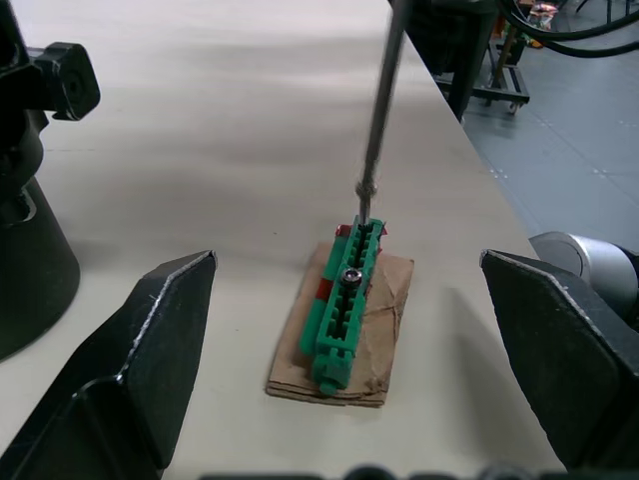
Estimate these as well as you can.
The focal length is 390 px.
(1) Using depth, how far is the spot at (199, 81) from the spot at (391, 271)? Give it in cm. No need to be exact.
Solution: 16cm
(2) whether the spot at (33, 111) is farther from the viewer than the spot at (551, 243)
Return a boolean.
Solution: False
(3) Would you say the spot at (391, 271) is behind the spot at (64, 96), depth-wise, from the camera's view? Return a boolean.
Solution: True
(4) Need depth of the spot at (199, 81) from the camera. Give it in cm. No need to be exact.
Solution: 21cm
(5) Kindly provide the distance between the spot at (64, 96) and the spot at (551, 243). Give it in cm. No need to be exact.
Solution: 34cm
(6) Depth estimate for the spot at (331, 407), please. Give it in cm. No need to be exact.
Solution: 9cm
